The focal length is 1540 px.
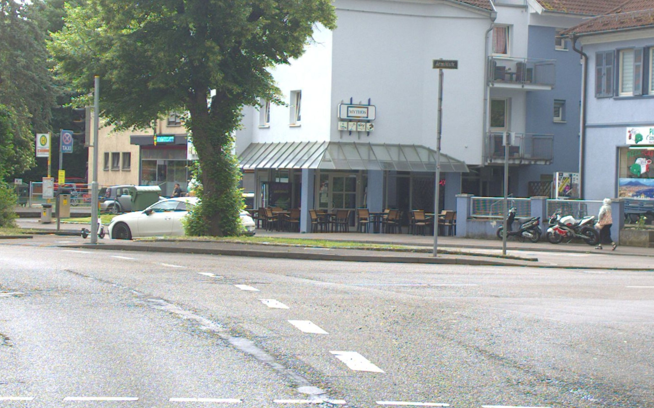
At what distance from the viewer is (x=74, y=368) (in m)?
12.2

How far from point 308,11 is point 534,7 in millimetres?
27952

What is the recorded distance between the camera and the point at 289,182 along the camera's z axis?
6314 centimetres

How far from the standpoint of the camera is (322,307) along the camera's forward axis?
1879cm

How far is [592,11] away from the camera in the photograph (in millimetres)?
60431

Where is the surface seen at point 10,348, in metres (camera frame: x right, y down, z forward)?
(-2.76, 1.26, 13.46)

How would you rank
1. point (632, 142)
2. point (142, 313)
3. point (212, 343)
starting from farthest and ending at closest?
point (632, 142) → point (142, 313) → point (212, 343)

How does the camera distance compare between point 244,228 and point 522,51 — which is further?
point 522,51

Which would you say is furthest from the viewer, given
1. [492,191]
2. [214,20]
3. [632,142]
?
[492,191]

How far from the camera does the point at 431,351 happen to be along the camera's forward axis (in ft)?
46.6

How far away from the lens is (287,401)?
34.8 ft

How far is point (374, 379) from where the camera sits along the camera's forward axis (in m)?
11.9

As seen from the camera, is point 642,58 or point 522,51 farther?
point 522,51

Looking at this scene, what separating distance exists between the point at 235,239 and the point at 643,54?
859 inches

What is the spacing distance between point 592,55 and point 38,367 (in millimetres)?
51450

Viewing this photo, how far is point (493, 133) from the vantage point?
5840cm

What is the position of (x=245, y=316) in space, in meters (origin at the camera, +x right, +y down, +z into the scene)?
(-0.90, 1.24, 17.06)

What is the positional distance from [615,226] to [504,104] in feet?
47.7

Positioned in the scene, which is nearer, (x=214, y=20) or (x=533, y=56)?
(x=214, y=20)

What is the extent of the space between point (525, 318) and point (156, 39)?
2168 centimetres

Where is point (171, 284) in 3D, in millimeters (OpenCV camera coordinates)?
(-2226, 1148, 22073)

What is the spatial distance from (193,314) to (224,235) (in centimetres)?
2123

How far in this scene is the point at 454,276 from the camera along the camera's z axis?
27.7 m
